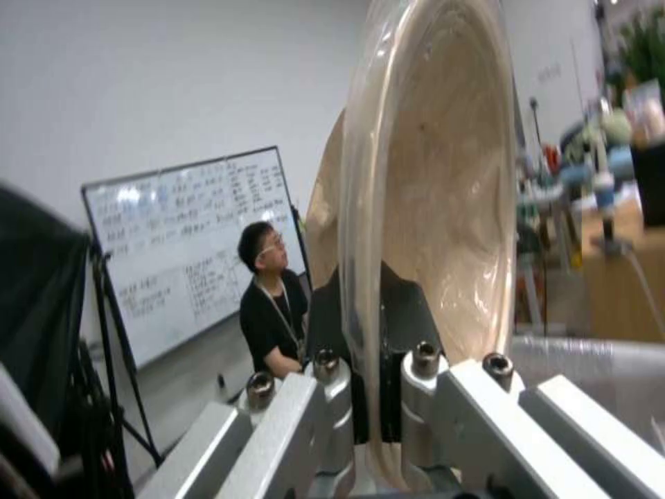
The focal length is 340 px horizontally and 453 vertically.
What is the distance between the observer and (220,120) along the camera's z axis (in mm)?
2684

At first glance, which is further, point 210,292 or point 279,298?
point 210,292

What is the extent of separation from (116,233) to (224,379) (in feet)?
3.65

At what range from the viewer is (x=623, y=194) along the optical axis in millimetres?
1667

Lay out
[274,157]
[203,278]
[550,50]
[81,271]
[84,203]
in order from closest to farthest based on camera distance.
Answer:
[81,271] < [84,203] < [203,278] < [274,157] < [550,50]

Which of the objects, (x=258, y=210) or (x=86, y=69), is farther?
(x=258, y=210)

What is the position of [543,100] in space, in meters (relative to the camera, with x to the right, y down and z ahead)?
(2.985, -1.630, 4.683)

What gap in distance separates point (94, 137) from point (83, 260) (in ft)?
4.62

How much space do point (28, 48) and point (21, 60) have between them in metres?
0.07

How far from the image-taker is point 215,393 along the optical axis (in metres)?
2.54

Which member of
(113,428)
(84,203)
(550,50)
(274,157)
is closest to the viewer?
(113,428)

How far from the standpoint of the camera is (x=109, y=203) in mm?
2033

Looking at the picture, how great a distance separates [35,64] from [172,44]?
83.6cm

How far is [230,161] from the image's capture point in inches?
103.81

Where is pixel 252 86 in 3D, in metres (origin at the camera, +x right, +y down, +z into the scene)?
(-0.687, -1.101, 2.914)

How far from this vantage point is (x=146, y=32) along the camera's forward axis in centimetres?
235.4

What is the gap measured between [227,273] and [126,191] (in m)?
0.78

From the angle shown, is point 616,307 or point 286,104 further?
point 286,104

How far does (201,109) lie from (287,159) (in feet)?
2.67

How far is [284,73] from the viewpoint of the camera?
3.17 meters

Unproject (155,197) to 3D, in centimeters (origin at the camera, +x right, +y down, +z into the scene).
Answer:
(-117.0, -28.8, 222.2)

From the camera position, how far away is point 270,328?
70.21 inches

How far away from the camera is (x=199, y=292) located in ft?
7.78
